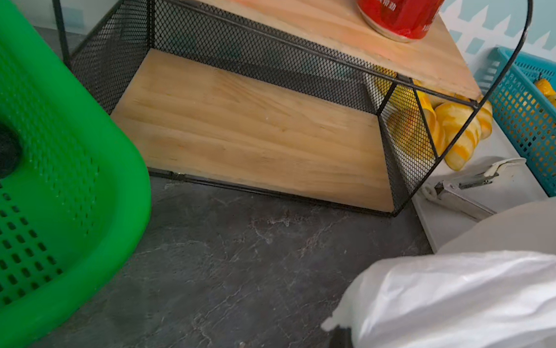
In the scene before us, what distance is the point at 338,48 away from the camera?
224mm

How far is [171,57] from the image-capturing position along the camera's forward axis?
0.406 meters

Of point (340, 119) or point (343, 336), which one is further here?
point (340, 119)

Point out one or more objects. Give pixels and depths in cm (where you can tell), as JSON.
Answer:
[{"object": "perforated green basket", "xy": [73, 233], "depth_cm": 27.2}, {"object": "wire-mesh shelf", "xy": [254, 120]}]

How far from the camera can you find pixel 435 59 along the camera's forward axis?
0.818 ft

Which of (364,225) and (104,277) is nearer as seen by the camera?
(104,277)

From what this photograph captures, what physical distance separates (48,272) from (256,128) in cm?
19.9

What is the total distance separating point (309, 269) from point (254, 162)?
11.4 cm

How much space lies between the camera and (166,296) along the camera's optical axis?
26.9 centimetres

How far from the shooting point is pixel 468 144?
42.9 centimetres

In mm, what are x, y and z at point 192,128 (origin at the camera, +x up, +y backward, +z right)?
(43, -353, -80)

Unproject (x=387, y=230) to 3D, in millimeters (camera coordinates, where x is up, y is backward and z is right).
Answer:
(-59, -346, 122)

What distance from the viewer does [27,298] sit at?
164 mm

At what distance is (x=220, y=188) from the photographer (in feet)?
1.097

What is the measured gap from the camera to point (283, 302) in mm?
280

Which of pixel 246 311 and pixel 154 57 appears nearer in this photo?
pixel 246 311

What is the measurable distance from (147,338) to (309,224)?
0.152 metres

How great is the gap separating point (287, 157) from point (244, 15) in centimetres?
16.5
